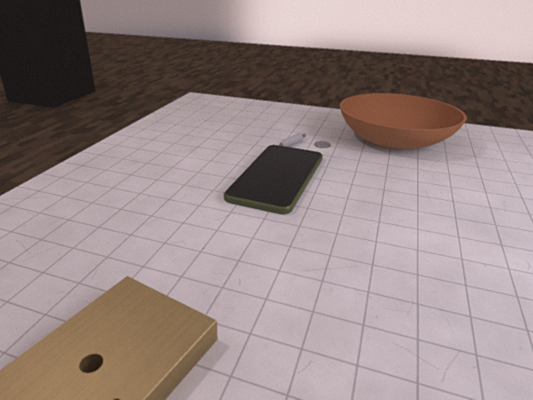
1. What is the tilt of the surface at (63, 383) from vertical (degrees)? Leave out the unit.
90
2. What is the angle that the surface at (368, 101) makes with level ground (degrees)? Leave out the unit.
64
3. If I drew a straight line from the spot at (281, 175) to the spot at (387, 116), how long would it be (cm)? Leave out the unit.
25
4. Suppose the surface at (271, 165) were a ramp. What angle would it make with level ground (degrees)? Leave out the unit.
0
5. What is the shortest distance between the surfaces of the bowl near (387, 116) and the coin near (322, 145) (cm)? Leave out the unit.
3
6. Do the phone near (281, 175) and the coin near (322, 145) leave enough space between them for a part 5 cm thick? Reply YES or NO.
NO
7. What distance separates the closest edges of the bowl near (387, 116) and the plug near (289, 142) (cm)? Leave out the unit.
5
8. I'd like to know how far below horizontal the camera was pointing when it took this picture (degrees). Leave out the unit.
30
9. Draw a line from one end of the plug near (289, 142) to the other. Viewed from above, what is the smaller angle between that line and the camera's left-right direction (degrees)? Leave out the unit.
50
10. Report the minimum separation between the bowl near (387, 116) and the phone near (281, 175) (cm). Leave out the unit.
6
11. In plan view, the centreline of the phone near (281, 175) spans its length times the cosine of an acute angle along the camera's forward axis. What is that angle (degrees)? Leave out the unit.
18
